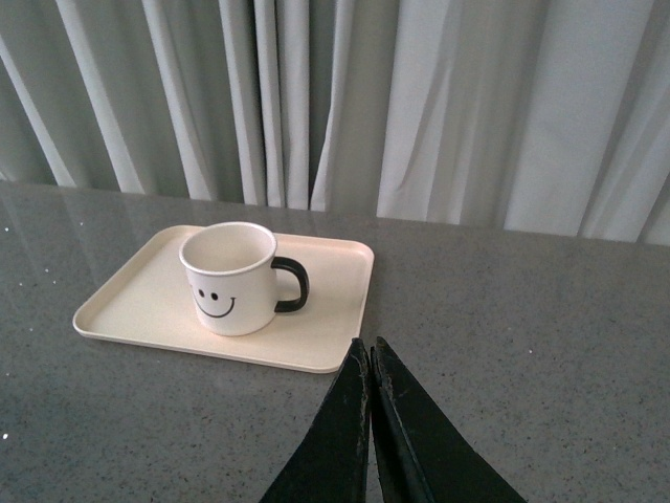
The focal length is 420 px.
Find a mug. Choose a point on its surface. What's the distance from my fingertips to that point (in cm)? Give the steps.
Where the fingertips would meet: pixel (368, 350), depth ≈ 10.0 cm
Mug: pixel (228, 259), depth ≈ 46.7 cm
Forward = object depth − fingertip depth = 46.7 − 10.0 = 36.7 cm
Right of the fingertips ≈ -12.7 cm
Down from the fingertips ≈ -1.9 cm
Distance = √(forward² + right² + down²) = √(36.7² + (-12.7)² + (-1.9)²) = 38.9 cm
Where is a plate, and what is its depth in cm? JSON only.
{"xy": [142, 308], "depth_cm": 47.1}
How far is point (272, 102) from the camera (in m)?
0.576
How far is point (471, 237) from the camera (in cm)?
60.7
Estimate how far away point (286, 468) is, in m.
0.061
